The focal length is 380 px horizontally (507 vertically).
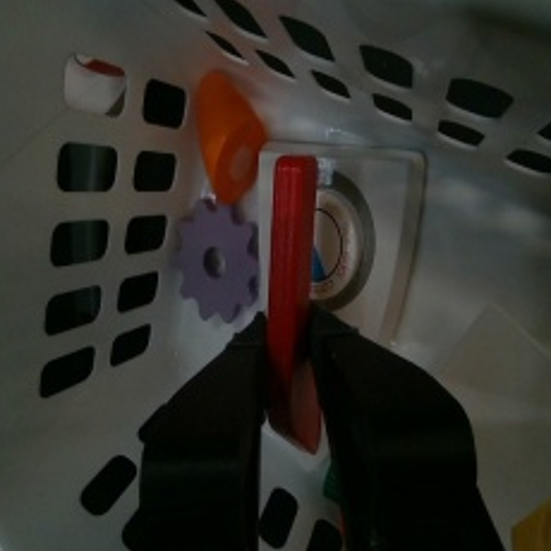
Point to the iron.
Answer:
[334,228]

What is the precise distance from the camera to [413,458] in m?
0.071

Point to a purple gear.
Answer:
(214,257)

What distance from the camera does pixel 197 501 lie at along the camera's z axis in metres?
0.070

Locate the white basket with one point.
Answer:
[68,271]

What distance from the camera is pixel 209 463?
7.0 cm

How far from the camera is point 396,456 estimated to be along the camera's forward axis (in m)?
0.071

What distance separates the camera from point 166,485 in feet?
0.229
